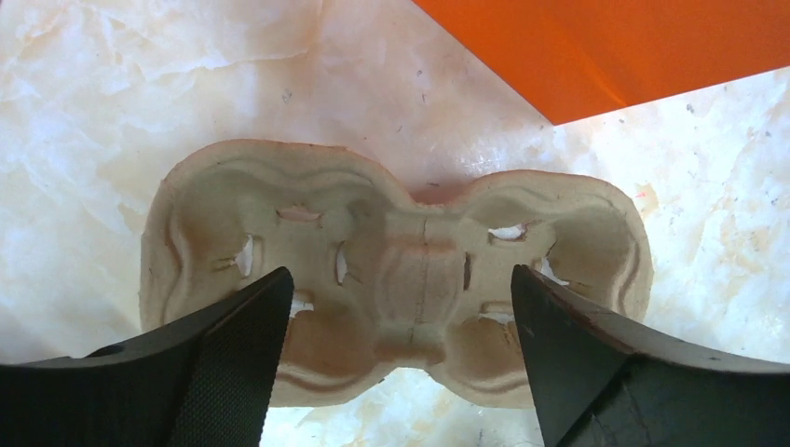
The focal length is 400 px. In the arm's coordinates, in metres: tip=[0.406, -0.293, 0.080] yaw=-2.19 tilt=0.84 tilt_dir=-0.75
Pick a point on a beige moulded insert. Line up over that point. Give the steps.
Beige moulded insert: at (399, 263)
Where the gripper would land: (395, 269)
Offset right in the image ≈ 0.002 m
Offset up in the image ≈ 0.003 m
Image right, in the arm's axes = (cos(yaw), sin(yaw)) = (cos(-2.19), sin(-2.19)) = (-0.580, -0.814)
Image up, in the arm's axes = (-sin(yaw), cos(yaw)) = (0.814, -0.580)
Move = offset right * image right + offset up * image up = 0.002 * (-0.580, -0.814) + 0.003 * (0.814, -0.580) = (0.001, -0.003) m
Goal = tip + move = (0.406, -0.293) + (0.001, -0.003) = (0.407, -0.296) m
Length of the move = sqrt(0.001^2 + (-0.003)^2) = 0.003 m
Already lined up (within 0.02 m)? 0.003 < 0.02, so yes
